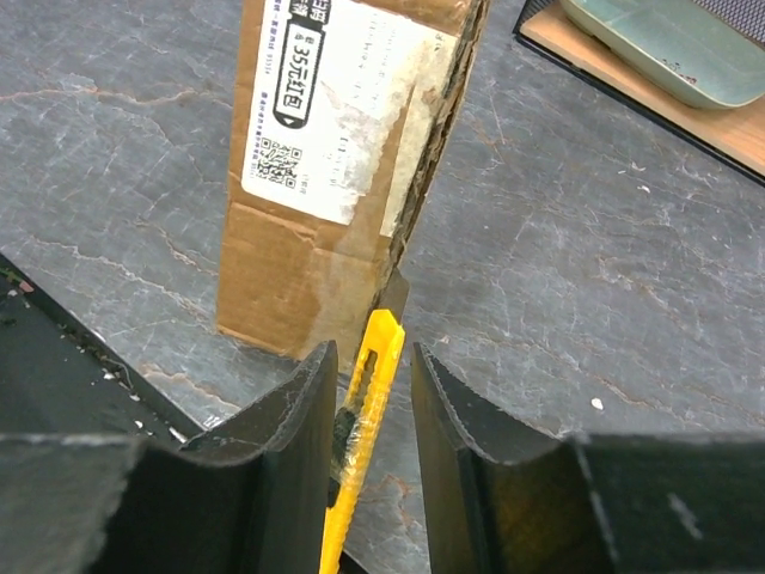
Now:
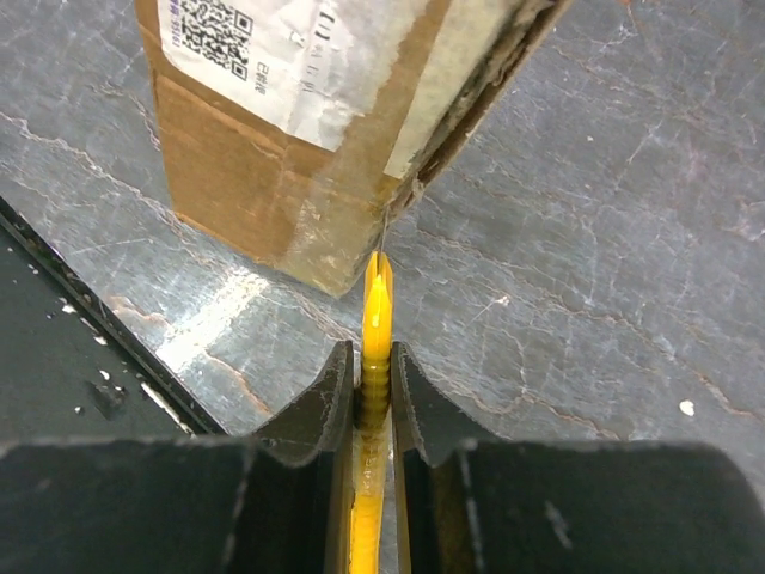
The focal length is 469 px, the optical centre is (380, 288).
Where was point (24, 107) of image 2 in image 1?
[75, 237]
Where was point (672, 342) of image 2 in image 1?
[574, 357]
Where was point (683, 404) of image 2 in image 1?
[593, 401]
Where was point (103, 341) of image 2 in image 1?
[137, 398]
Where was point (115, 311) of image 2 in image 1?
[145, 375]
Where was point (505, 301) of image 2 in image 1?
[446, 340]
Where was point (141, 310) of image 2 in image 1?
[167, 372]
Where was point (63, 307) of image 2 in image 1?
[105, 375]
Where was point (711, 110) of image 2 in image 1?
[564, 204]
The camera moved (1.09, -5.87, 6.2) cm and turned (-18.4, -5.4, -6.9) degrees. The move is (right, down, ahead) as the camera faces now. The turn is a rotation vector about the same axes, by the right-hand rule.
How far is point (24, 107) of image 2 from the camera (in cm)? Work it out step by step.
Same point in image 1: (75, 237)
Lens distortion: small
Corrected for the turn = (75, 237) rotated by (18.4, 5.4, 6.9) degrees = (125, 44)
Disparity in x = 125 - 24 = 101 px
Pixels from centre = 125 - 380 = -255 px
Depth = (focal length * move right - pixels from centre * move ahead) / disparity = (469 * 1.09 - (-255) * 6.2) / 101 = (511.21 - (-1581)) / 101 = 2092.21 / 101 = 20.7 cm
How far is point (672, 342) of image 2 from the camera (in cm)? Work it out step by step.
Same point in image 1: (574, 357)
Lens distortion: small
Corrected for the turn = (574, 357) rotated by (18.4, 5.4, 6.9) degrees = (626, 232)
Disparity in y = 232 - 342 = -110 px
Pixels from centre = 232 - 288 = -56 px
Depth = (focal length * move down - pixels from centre * move ahead) / disparity = (469 * (-5.87) - (-56) * 6.2) / (-110) = (-2753.03 - (-347.2)) / (-110) = -2405.83 / (-110) = 21.9 cm
